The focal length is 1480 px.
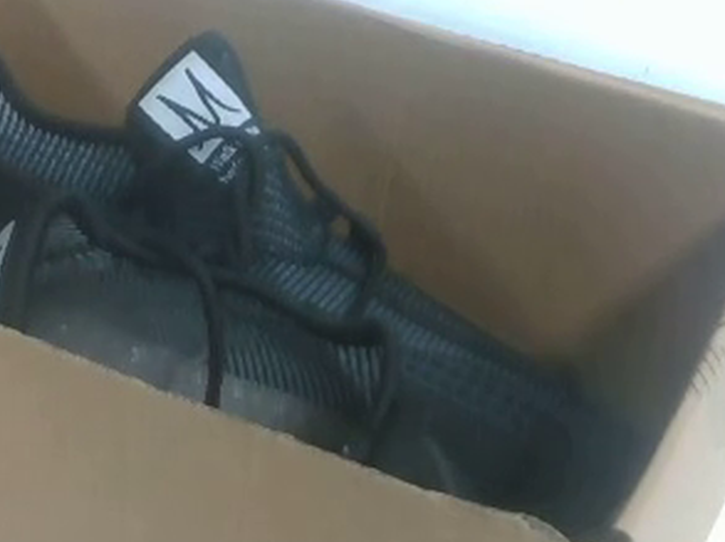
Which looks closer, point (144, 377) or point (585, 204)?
point (144, 377)

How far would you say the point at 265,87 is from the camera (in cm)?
51.9

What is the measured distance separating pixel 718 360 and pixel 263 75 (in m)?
0.228

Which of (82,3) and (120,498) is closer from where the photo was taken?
(120,498)

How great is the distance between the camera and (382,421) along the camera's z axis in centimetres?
35.2

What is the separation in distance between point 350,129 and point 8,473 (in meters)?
0.214

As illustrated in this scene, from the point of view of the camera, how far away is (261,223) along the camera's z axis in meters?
0.453

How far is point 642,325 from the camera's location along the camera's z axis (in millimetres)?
497

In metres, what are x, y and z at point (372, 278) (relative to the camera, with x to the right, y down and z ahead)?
(0.003, 0.002, 0.468)

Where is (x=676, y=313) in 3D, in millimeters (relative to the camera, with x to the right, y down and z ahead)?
(102, 14, 490)

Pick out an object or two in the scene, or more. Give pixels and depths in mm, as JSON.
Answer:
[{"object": "box", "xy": [8, 466], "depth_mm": 336}, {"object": "shoe", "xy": [231, 290], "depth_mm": 368}]

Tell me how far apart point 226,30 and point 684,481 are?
261 millimetres

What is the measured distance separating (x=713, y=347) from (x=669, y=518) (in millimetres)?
49

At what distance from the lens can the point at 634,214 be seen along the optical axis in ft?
1.577

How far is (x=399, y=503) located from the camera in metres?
0.290

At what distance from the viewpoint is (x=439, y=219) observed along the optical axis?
0.513 m

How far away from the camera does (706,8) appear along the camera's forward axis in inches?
29.69

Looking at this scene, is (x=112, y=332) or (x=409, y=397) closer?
(x=112, y=332)
